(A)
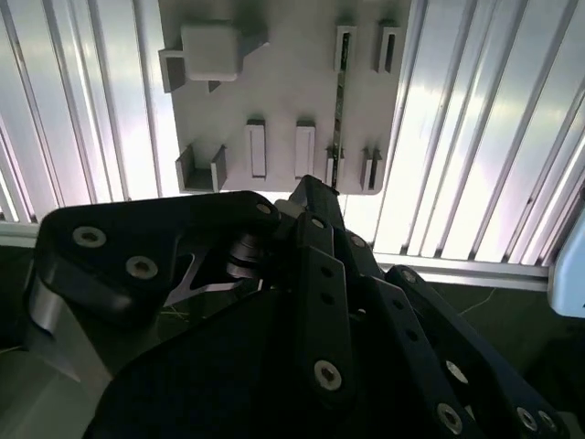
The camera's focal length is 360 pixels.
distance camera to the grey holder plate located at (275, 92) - 0.328 metres
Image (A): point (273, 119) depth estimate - 0.340 metres
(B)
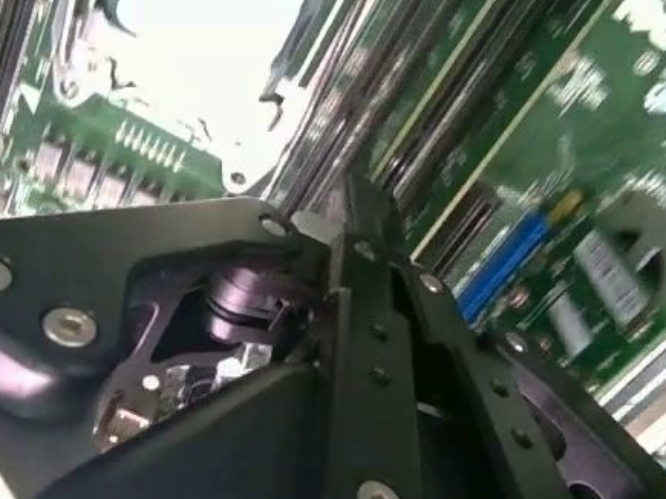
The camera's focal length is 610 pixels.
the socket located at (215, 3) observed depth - 0.156 metres
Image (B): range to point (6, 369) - 0.066 metres
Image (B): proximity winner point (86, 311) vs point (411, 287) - point (86, 311)
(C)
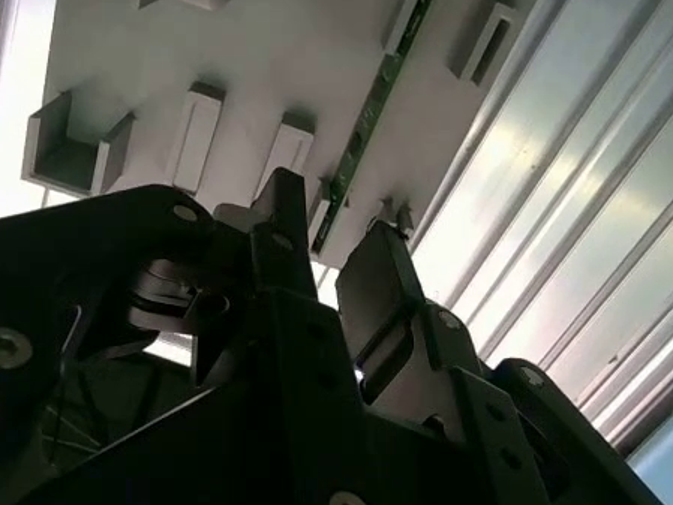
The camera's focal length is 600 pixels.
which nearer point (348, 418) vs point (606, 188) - point (348, 418)
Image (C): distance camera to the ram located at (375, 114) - 0.292 metres
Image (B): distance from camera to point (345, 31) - 0.162 metres
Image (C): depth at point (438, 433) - 0.097 metres
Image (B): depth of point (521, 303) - 0.175 metres
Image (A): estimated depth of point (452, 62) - 0.315 metres
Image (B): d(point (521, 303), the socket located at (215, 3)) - 0.118 metres
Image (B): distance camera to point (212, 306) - 0.111 metres
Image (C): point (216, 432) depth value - 0.077 metres
